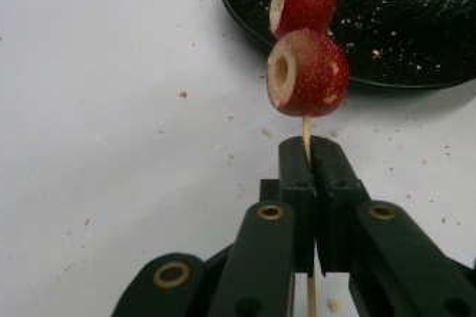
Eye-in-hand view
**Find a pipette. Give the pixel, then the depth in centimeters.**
I can't spot any pipette.

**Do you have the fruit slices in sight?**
Yes

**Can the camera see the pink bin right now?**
No

